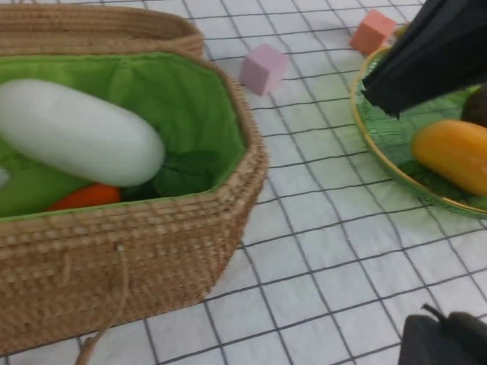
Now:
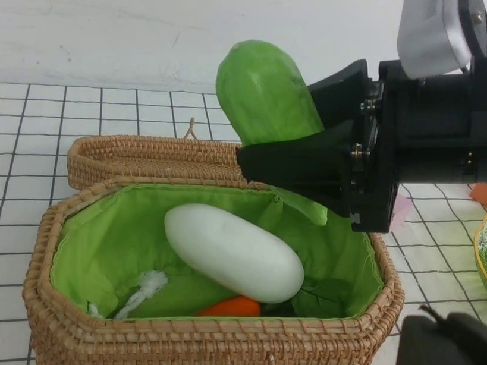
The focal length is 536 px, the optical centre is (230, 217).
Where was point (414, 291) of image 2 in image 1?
[291, 153]
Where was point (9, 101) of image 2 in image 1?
out of view
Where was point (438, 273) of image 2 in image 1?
[316, 130]
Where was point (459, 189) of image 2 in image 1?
[340, 38]
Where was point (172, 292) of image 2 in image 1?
[18, 188]
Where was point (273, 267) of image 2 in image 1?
[123, 145]
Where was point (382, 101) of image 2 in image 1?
moved
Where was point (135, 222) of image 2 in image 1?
out of view
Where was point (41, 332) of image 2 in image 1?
out of view
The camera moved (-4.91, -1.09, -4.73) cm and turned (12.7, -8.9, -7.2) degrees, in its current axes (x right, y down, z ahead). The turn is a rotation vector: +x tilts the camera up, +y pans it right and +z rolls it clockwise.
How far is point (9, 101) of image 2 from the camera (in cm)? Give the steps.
In image 1: out of view, so can't triangulate
Depth by eye ≈ 71.9 cm
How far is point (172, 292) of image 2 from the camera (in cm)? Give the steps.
In image 1: (18, 188)
Lens distortion: small
Without the rotation = (18, 188) rotated by (-12.7, 8.9, 7.2) degrees = (106, 286)
Parallax in x = 106 - 172 = -66 px
Pixels from centre = 106 - 230 = -124 px
Depth = (focal length × move right - pixels from centre × move ahead) / parallax = (536 × (-4.91) - (-124) × (-4.73)) / (-66) = (-2631.76 - 586.52) / (-66) = -3218.28 / (-66) = 48.8 cm
